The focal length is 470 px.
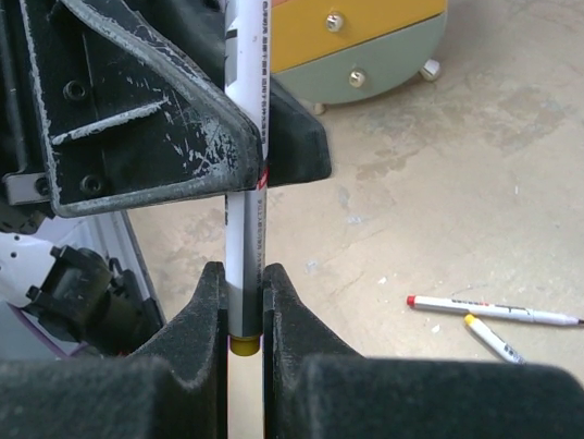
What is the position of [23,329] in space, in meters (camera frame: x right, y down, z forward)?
(-0.402, 0.165, 0.668)

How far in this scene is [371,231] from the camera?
506 millimetres

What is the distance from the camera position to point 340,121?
636 millimetres

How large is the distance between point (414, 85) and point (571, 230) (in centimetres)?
27.8

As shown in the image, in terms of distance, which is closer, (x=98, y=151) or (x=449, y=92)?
(x=98, y=151)

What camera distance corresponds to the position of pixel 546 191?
0.446m

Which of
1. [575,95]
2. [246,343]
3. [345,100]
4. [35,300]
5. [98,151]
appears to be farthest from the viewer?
[345,100]

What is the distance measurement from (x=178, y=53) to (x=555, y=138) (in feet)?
1.507

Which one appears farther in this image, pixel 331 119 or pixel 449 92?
pixel 331 119

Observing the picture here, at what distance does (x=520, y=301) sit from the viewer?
398 millimetres

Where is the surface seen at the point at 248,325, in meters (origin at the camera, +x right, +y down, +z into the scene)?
(-0.011, 0.026, 0.116)

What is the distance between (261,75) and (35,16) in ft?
0.272

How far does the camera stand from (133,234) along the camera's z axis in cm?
69.9

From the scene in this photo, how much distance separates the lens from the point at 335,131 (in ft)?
2.067

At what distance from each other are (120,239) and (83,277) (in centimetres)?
23.5

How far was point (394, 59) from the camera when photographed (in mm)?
559

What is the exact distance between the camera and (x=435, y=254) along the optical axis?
457 millimetres

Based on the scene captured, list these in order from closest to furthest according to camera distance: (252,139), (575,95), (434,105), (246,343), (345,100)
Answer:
(252,139)
(246,343)
(575,95)
(434,105)
(345,100)

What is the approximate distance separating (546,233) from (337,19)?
0.990ft

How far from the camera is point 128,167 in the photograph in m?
0.133

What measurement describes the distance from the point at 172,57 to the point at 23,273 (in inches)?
15.95

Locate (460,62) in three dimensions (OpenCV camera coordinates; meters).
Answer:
(0.208, -0.194, 0.600)

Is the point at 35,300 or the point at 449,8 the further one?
the point at 449,8
